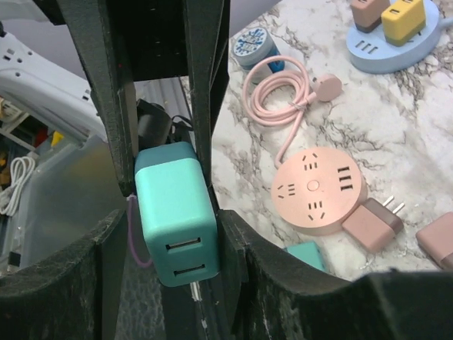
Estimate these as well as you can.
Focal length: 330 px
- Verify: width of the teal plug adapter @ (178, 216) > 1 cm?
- Yes.
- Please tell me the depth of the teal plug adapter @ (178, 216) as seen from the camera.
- ~11.4 cm.
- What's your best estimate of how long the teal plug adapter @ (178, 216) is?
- ~5.5 cm.
